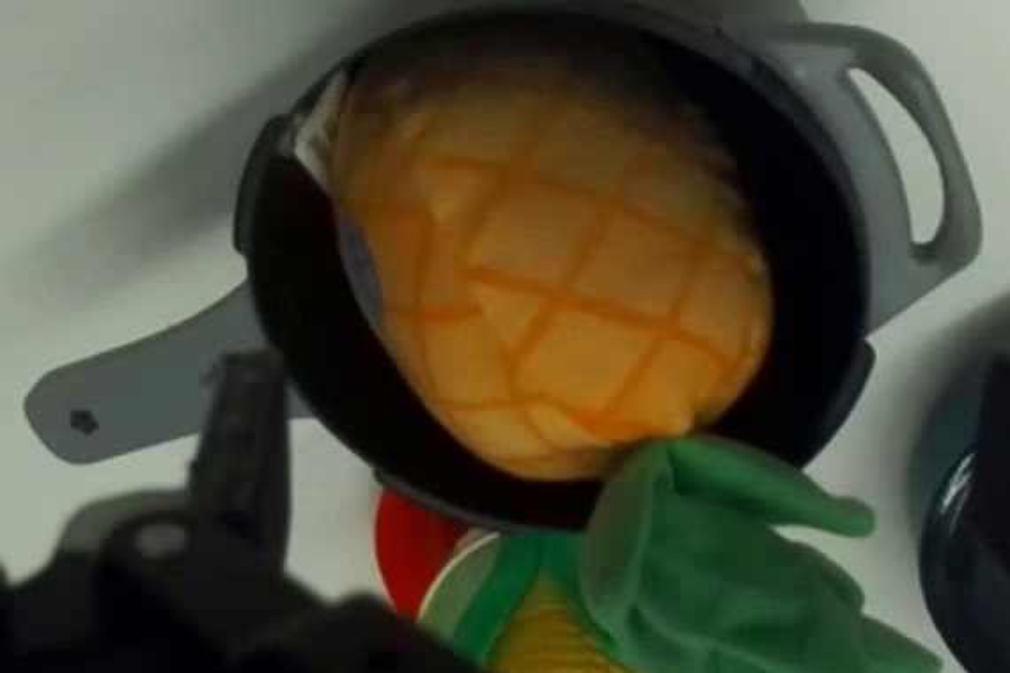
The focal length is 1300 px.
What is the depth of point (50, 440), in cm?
29.8
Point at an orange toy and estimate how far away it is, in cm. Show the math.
Location: (553, 255)
Opposite edges: (363, 304), (735, 182)
Size in pixels = √((735 − 363)² + (304 − 182)²) = 391 px
Actual size ≈ 7.4 cm
Distance = focal length × actual size / size in pixels = 1300 × 7.4 / 391 = 24.6 cm
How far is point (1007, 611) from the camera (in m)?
0.314
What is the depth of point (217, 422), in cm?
14.0
